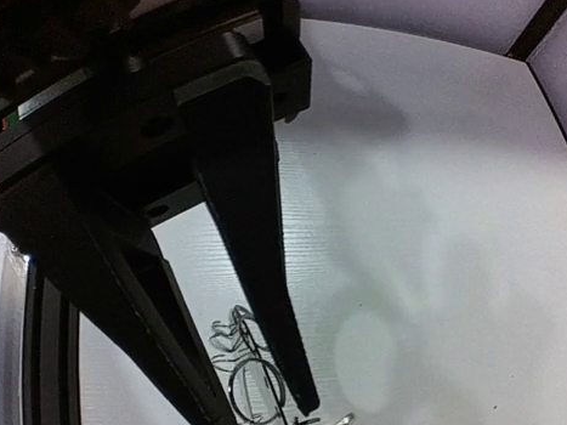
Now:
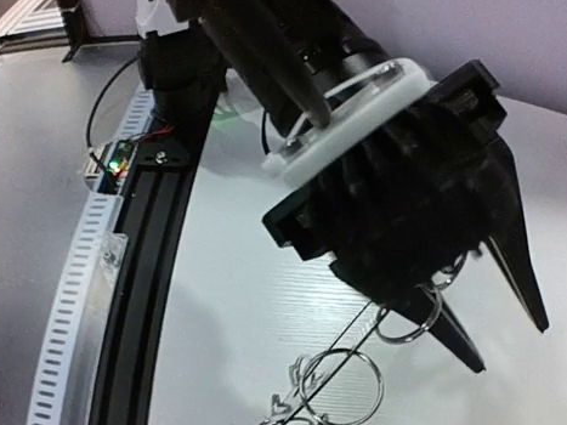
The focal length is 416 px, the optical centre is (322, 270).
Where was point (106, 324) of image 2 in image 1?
[23, 320]
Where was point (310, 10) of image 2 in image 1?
moved
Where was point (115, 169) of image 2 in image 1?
hidden
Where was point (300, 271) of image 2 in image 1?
[213, 237]
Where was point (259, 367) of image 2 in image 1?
hidden
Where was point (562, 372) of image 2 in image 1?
[495, 315]
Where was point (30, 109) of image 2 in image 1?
out of view
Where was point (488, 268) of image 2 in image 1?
[410, 215]
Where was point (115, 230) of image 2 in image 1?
hidden
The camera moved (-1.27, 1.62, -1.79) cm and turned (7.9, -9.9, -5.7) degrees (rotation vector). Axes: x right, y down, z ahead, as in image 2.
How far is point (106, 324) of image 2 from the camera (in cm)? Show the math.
Match in image 1: (23, 320)
Lens distortion: too large to triangulate
Depth by eye ≈ 37.6 cm
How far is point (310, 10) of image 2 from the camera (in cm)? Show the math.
Match in image 1: it moved, so can't triangulate
Depth by eye ≈ 14.3 cm
